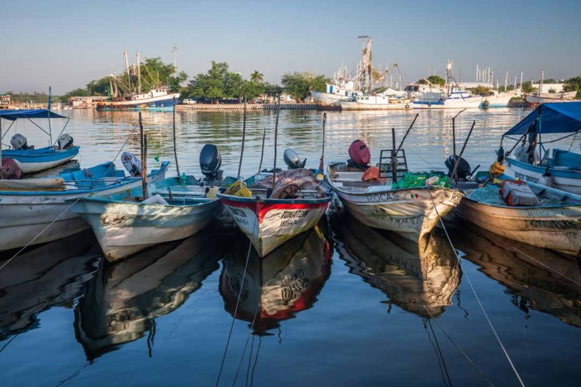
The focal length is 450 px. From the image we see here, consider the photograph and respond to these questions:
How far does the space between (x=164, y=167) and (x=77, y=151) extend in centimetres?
1227

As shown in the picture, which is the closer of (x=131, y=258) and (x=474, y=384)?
(x=474, y=384)

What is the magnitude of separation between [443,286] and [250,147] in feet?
85.9

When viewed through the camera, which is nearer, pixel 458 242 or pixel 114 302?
pixel 114 302

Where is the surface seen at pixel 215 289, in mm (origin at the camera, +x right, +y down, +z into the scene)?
(-1565, 2004, 9289)

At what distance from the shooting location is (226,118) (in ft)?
221

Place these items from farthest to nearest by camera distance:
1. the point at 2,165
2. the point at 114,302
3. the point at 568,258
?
the point at 2,165 > the point at 568,258 > the point at 114,302

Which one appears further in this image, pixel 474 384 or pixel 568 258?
pixel 568 258

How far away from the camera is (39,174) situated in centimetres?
2418

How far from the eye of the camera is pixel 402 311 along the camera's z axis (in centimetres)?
806

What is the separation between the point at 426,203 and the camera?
10600 mm

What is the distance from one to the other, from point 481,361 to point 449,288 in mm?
2644

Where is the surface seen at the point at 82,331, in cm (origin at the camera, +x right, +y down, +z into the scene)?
(-351, 233, 752)

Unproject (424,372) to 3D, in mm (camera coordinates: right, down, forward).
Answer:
(1848, 2470, 6166)

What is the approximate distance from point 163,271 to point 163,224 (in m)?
1.34

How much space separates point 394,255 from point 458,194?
7.00 ft

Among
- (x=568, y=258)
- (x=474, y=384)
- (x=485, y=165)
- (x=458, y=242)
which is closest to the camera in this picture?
(x=474, y=384)

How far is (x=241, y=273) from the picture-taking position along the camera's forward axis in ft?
33.0

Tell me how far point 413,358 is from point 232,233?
758 centimetres

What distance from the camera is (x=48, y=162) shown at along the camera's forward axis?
24100 millimetres

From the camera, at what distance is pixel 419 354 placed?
6620 millimetres

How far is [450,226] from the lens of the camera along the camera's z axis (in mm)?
13189

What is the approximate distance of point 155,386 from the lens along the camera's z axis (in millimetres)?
6004
